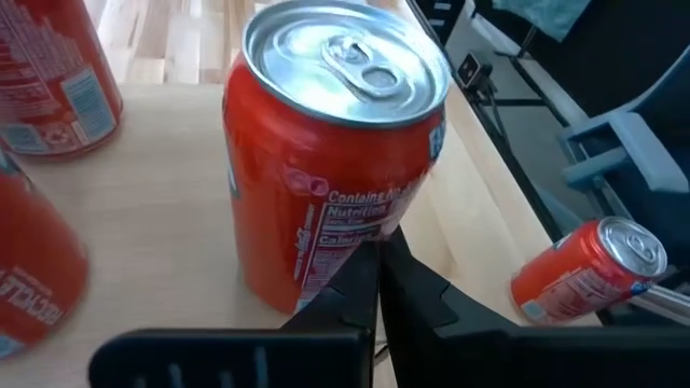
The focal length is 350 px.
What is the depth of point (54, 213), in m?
0.14
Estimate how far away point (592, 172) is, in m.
1.05
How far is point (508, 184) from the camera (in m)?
0.47
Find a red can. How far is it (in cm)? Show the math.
Location: (599, 267)
Endpoints: (571, 232), (602, 307)
Span in pixels = √((602 - 571)² + (307 - 232)²) = 81 px
Physical span ≈ 6.6 cm
Depth = focal length · physical span / span in pixels = 350 · 6.6 / 81 = 28.5 cm
